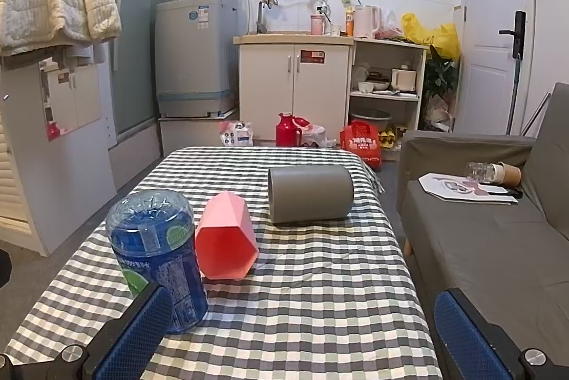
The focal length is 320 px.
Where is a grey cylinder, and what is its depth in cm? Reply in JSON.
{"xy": [300, 192], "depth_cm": 36.9}
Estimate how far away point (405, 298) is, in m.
0.279
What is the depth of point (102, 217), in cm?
131.3
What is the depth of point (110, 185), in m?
1.466
